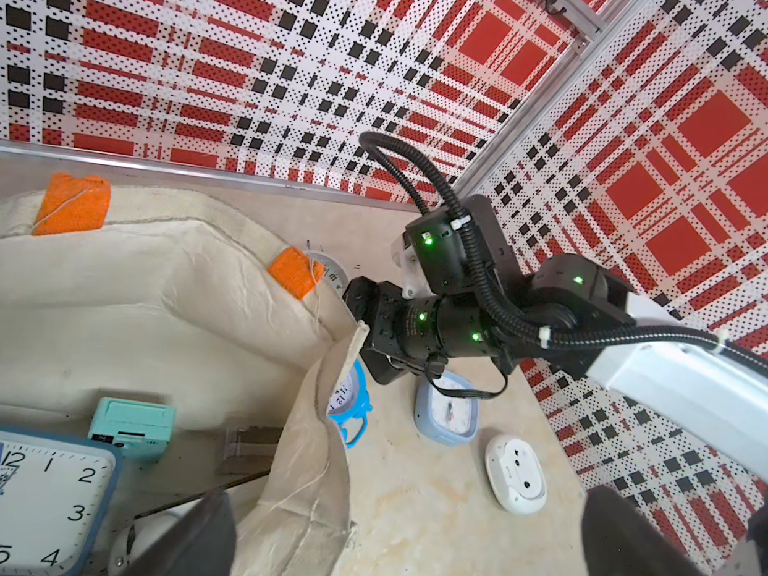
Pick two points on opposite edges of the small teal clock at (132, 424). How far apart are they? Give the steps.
Real span ≈ 4.7 cm
Edge pixels: (122, 455), (140, 401)
Span in pixels = √((140 - 122)² + (455 - 401)²) = 57 px
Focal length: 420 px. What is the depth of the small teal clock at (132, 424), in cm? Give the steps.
Depth = focal length · real span / span in pixels = 420 · 4.7 / 57 = 34.6 cm
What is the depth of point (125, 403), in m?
0.36
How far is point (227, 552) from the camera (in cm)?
9.3
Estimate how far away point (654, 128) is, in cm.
69.9
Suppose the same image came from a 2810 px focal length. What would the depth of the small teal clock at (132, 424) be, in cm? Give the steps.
Depth = focal length · real span / span in pixels = 2810 · 4.7 / 57 = 231.7 cm
